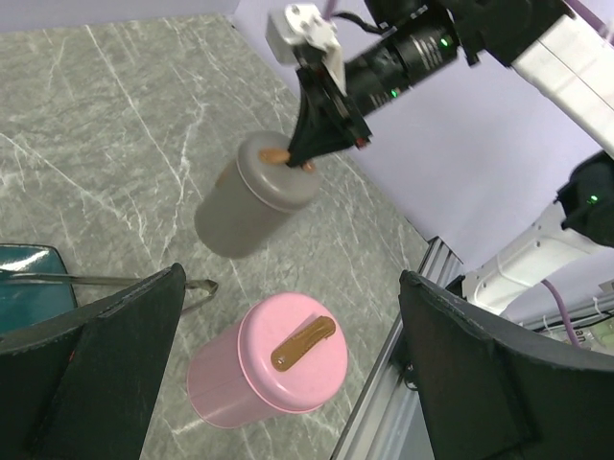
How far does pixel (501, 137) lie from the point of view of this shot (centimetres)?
Somewhere near 72.7 cm.

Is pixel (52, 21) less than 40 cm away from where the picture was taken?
No.

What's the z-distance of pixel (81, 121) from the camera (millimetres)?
Looks like 501 mm.

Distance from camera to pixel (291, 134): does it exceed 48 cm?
Yes.

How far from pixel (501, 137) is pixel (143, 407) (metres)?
It comes to 0.786 m.

